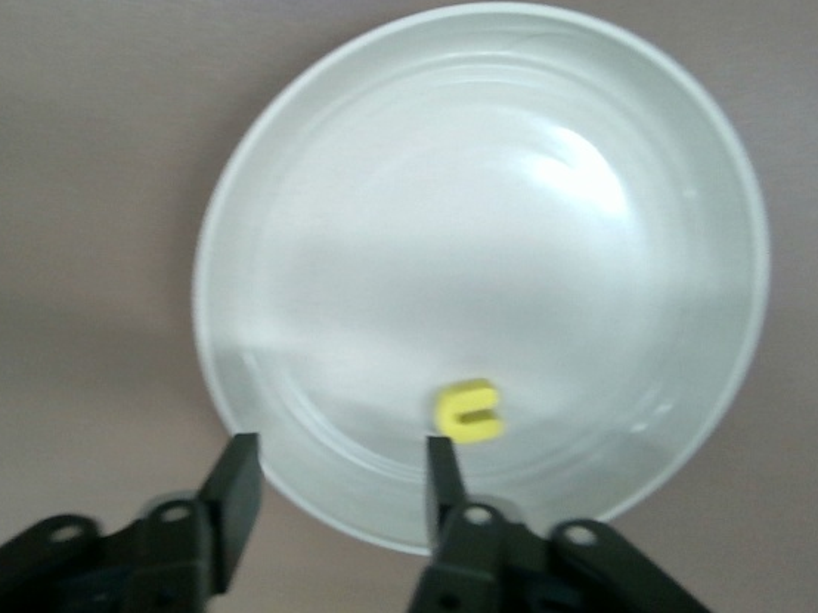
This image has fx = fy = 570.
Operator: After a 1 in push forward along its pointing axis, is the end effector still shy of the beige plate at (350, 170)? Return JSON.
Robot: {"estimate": true}
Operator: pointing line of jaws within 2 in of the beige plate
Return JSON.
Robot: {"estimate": false}
